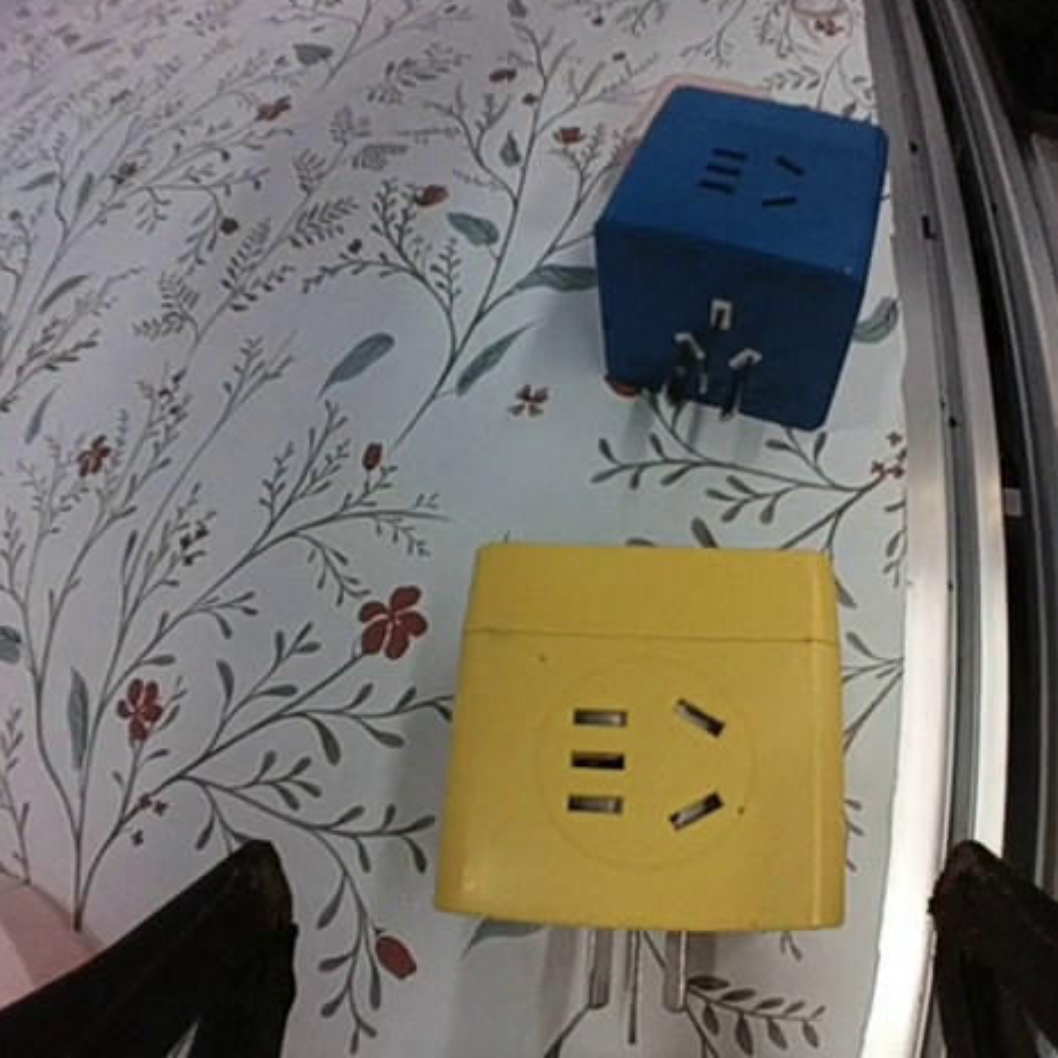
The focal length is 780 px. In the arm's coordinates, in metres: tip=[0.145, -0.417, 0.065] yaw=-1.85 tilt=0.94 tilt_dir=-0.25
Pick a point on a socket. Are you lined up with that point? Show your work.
Socket: at (649, 756)
Where the gripper would land, going straight down: (613, 900)
Gap right in the picture ≈ 0.005 m
Gap up in the picture ≈ 0.021 m
Picture right, in the arm's axes = (cos(yaw), sin(yaw)) = (cos(-1.85), sin(-1.85)) = (-0.276, -0.961)
Picture up, in the arm's axes = (-sin(yaw), cos(yaw)) = (0.961, -0.276)
Move = gap right · picture right + gap up · picture up = 0.005 · (-0.276, -0.961) + 0.021 · (0.961, -0.276) = (0.019, -0.011) m
Goal = tip + move = (0.145, -0.417) + (0.019, -0.011) = (0.164, -0.428) m
Distance to move = √(0.019² + (-0.011)²) = 0.022 m
Lined up (within 0.02 m)? 0.022 ≥ 0.02, so no
